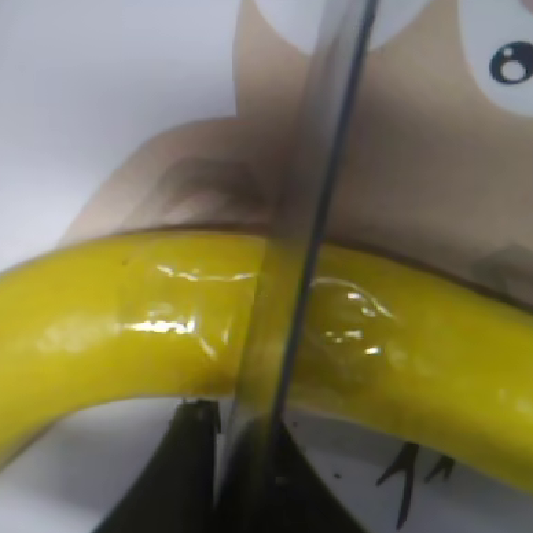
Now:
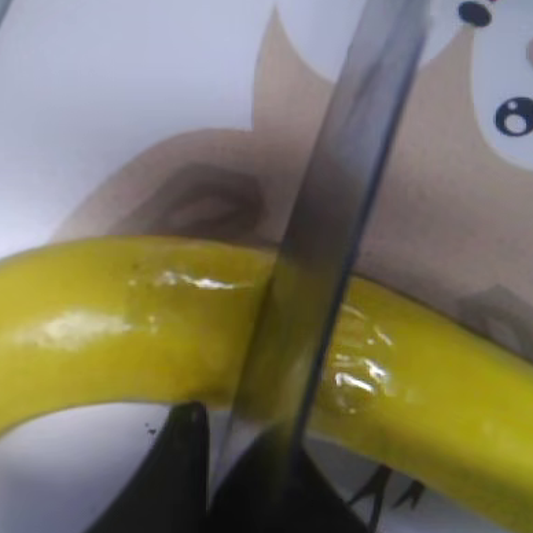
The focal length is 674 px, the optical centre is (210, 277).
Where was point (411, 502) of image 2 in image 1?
[444, 473]
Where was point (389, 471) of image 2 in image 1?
[415, 445]
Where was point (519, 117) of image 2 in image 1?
[517, 63]
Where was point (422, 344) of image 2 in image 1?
[425, 312]
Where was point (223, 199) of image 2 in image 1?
[218, 187]
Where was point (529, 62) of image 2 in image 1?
[521, 3]
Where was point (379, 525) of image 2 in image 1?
[412, 501]
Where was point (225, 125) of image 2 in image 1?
[213, 112]
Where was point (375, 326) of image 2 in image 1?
[374, 299]
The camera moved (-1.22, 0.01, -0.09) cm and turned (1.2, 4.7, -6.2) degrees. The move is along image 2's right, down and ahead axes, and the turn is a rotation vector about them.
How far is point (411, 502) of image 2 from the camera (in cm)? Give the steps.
In image 1: (444, 473)
Lens distortion: small
Without the rotation = (444, 473) rotated by (-1.2, -4.7, 6.2) degrees = (362, 504)
Disparity in x = 362 - 411 = -49 px
Pixels from centre = 362 - 210 = 152 px
Depth = (focal length * move right - pixels from centre * move ahead) / disparity = (674 * (-1.22) - 152 * (-0.09)) / (-49) = (-822.28 - (-13.68)) / (-49) = -808.6 / (-49) = 16.5 cm
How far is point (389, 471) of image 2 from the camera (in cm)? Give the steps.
In image 1: (415, 445)
Lens distortion: small
Without the rotation = (415, 445) rotated by (-1.2, -4.7, 6.2) degrees = (337, 474)
Disparity in x = 337 - 389 = -52 px
Pixels from centre = 337 - 210 = 127 px
Depth = (focal length * move right - pixels from centre * move ahead) / disparity = (674 * (-1.22) - 127 * (-0.09)) / (-52) = (-822.28 - (-11.43)) / (-52) = -810.85 / (-52) = 15.6 cm
